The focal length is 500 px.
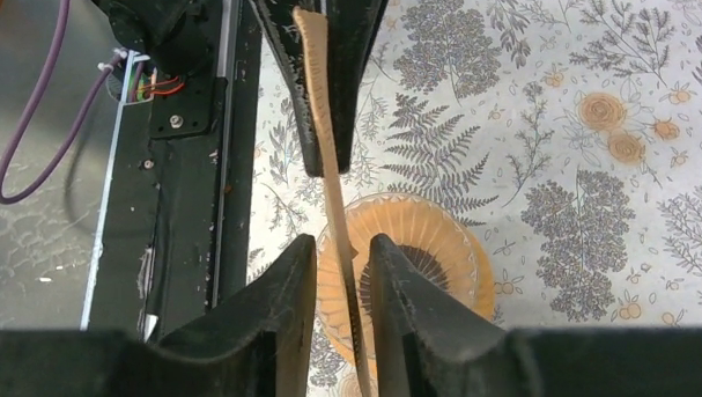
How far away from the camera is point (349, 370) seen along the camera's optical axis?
42.0 cm

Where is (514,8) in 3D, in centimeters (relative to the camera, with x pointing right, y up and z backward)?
(16.9, 19.7, -51.4)

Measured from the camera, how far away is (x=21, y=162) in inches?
22.15

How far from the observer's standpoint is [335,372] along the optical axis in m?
0.421

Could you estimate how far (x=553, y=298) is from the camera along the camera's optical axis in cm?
41.0

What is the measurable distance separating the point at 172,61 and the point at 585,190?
0.428 meters

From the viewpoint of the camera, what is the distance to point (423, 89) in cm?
50.0

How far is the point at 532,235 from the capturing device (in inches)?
16.95

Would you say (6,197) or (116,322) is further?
(6,197)

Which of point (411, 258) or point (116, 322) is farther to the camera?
point (116, 322)

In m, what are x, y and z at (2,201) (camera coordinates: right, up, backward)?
(-0.385, -0.004, -0.543)

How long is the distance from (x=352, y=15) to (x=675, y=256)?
0.389 metres

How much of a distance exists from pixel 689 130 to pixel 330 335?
360 mm

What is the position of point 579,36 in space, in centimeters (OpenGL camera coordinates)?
(22.6, 16.0, -48.9)

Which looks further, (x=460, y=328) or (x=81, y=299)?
(x=81, y=299)

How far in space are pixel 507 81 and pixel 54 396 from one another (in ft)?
1.646

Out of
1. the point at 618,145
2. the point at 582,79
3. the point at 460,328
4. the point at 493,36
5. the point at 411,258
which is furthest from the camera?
the point at 493,36

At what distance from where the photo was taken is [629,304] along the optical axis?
39.8 centimetres

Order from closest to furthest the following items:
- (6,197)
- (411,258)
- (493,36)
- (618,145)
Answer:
(411,258), (618,145), (493,36), (6,197)

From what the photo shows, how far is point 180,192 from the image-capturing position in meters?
0.508

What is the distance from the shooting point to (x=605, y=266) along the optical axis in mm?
411

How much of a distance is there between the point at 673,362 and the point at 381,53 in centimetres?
51.8
